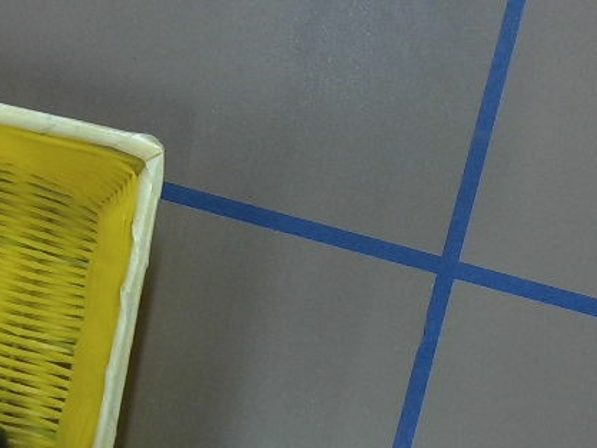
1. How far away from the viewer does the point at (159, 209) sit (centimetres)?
Depth: 36.5 centimetres.
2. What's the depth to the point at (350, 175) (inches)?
Depth: 14.6 inches.
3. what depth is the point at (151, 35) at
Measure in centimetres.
The camera is 37.6 centimetres from the point at (151, 35).
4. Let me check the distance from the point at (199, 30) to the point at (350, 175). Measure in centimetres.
Straight line: 11.8 centimetres.
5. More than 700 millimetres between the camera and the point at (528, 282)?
No.
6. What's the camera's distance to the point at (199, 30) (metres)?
I'd estimate 0.377 metres.
